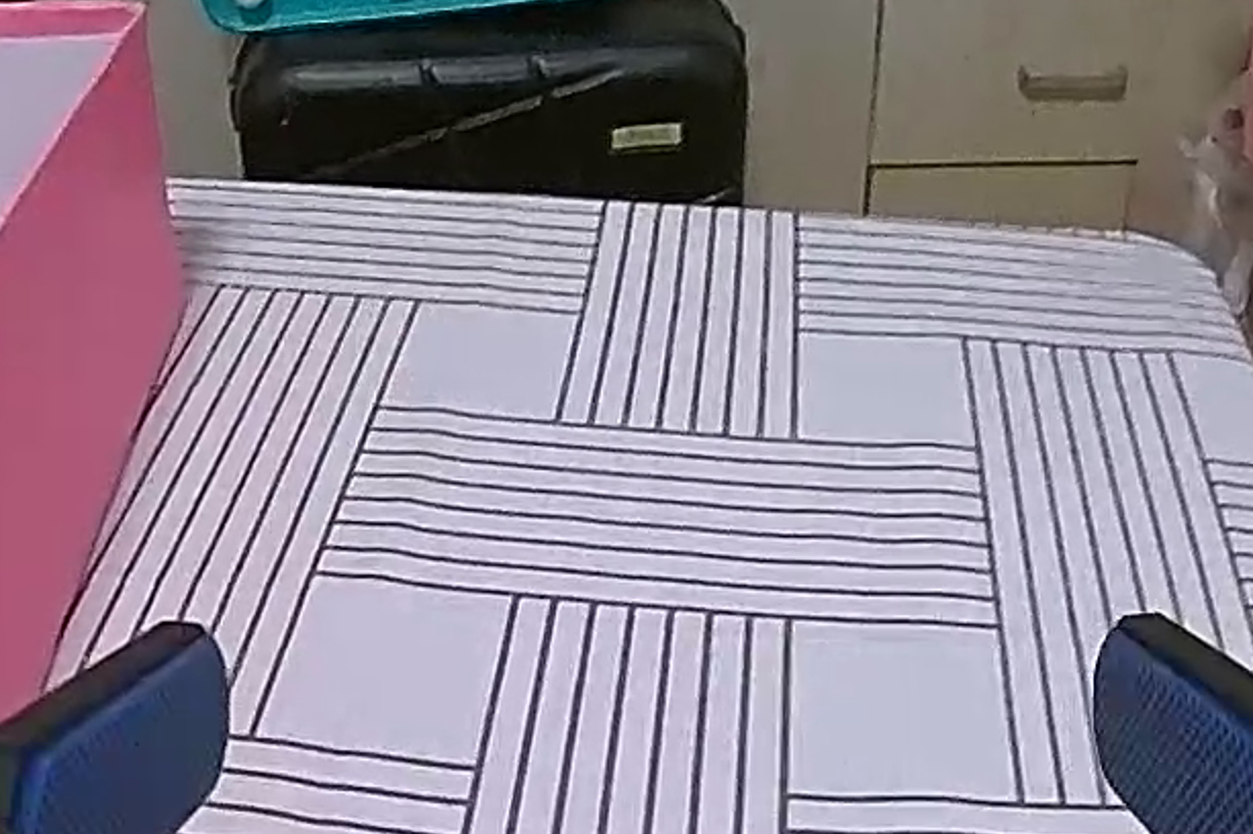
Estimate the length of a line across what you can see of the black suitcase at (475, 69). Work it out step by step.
Physical span ≈ 35.1 cm
Edges: (238, 58), (747, 82)
Span in the image = √((747 − 238)² + (82 − 58)²) = 510 px
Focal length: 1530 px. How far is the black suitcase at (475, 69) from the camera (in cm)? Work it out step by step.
Depth = focal length × physical span ÷ span in the image = 1530 × 35.1 ÷ 510 = 105.3 cm
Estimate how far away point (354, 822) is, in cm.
33.0
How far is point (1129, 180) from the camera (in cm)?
135.3
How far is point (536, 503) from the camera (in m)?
0.428
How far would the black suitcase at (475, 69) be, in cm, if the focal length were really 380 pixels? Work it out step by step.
Depth = focal length × physical span ÷ span in the image = 380 × 35.1 ÷ 510 = 26.2 cm
